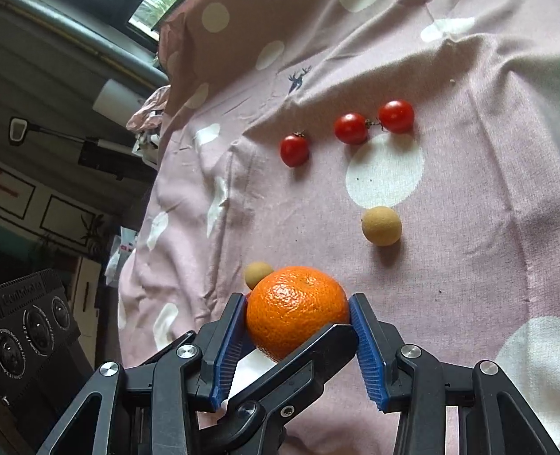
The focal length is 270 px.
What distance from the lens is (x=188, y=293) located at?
262 millimetres

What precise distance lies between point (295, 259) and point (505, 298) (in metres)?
0.162

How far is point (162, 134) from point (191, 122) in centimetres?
11.0

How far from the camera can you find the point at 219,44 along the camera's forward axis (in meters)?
0.470

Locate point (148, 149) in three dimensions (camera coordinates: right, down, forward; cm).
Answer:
(-37.1, -21.6, 68.3)

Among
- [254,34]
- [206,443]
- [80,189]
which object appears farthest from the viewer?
[80,189]

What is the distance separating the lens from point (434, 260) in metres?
0.148

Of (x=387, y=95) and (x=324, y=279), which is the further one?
(x=387, y=95)

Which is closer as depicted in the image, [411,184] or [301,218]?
[411,184]

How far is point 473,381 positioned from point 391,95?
0.218 m

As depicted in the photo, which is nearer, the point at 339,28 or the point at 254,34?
the point at 339,28

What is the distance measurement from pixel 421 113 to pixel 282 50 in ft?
1.020

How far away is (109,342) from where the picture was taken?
62.56 inches

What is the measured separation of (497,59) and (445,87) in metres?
0.055

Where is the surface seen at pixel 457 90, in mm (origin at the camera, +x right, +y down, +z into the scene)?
(137, -109, 162)

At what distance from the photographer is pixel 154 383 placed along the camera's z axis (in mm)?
63

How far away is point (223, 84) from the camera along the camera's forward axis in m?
0.486

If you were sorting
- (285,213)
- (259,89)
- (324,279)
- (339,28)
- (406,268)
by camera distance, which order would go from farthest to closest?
(259,89) > (339,28) > (285,213) > (406,268) > (324,279)

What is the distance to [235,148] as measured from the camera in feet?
0.968

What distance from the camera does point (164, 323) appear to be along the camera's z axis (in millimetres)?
325

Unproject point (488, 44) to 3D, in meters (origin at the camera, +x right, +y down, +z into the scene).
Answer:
(0.157, -0.143, 0.128)

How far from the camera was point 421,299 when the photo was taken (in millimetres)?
146

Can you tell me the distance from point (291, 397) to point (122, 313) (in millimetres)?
480
